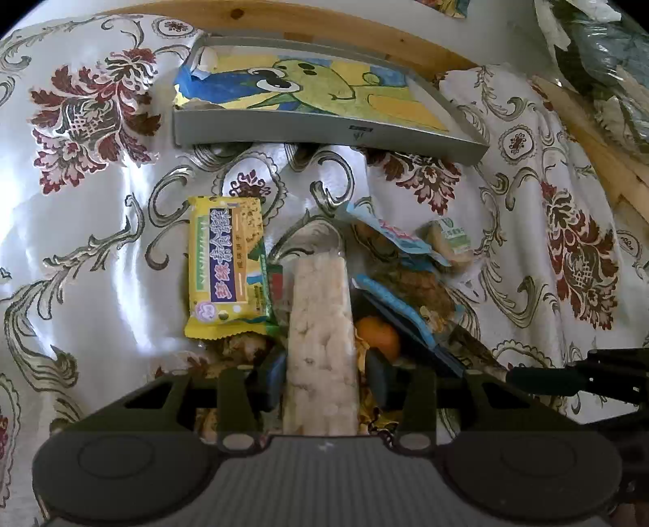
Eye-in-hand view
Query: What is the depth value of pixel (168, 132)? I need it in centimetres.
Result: 23.4 cm or so.
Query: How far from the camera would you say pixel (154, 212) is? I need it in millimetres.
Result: The camera is 214 mm from pixel (154, 212).
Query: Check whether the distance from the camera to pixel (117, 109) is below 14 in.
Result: yep
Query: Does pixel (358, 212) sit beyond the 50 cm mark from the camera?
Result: nope
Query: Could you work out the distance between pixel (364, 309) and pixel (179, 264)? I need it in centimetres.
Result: It comes to 13.1 cm.
